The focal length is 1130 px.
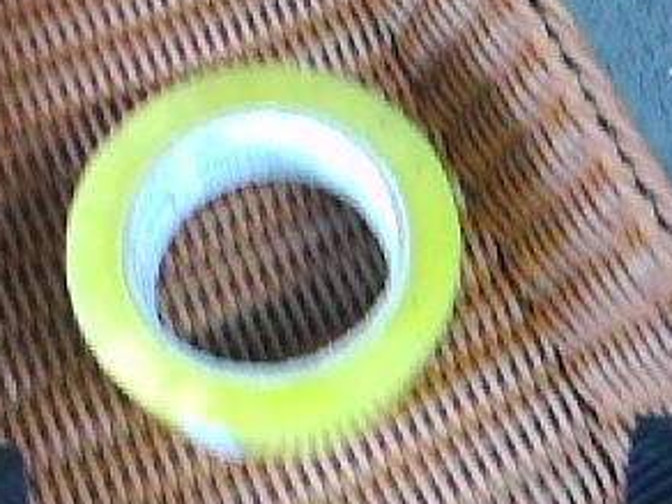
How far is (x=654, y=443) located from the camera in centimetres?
10.9

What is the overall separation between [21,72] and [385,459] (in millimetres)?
178

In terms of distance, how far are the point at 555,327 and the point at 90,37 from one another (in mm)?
184

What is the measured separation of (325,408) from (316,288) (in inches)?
2.66

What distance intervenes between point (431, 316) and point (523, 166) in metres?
0.061

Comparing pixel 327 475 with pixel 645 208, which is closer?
pixel 645 208

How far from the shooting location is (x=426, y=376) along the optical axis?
35.5 centimetres

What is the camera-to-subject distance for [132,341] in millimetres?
307

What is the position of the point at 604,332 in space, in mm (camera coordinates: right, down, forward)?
(77, 23, 326)

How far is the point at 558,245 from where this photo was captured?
13.16 inches

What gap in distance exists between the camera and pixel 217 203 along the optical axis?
1.207 feet

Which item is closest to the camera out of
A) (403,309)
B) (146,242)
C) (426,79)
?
(403,309)

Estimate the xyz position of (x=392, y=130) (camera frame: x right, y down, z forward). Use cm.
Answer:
(1.6, -3.5, 32.6)

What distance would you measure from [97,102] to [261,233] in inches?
2.88

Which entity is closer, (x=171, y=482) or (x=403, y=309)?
(x=403, y=309)

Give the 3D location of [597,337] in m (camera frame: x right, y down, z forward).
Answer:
(0.076, 0.025, 0.329)

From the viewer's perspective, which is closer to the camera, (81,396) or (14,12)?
(81,396)

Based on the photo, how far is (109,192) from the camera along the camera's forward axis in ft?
1.048

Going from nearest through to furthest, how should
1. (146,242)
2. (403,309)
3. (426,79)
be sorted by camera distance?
(403,309) → (146,242) → (426,79)

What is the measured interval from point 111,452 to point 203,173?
0.089 meters

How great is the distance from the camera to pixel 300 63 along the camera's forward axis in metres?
0.383

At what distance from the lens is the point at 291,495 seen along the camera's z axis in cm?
34.1

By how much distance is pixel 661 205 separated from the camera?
0.309 m
